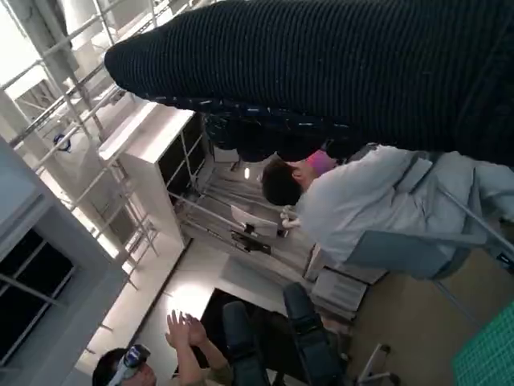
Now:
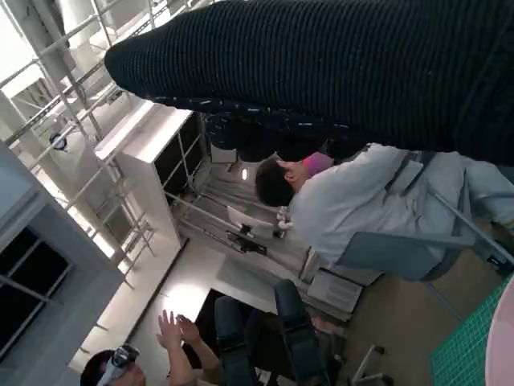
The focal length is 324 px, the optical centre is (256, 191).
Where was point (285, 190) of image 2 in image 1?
[293, 189]
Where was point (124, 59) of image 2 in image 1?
on the gripper
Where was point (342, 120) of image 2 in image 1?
on the gripper
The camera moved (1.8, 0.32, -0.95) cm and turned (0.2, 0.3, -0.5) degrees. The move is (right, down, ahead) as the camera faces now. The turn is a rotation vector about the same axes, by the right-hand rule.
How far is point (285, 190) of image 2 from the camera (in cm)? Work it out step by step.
Same point in image 1: (293, 189)
Lens distortion: small
Corrected for the turn = (293, 189) rotated by (-0.2, -0.3, 0.5) degrees = (291, 190)
Parallax in x = 291 − 285 = 6 px, too small to triangulate
Depth ≈ 108.1 cm
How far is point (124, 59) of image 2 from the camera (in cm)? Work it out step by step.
Same point in image 1: it moves with the camera, so can't triangulate
Depth ≈ 7.6 cm
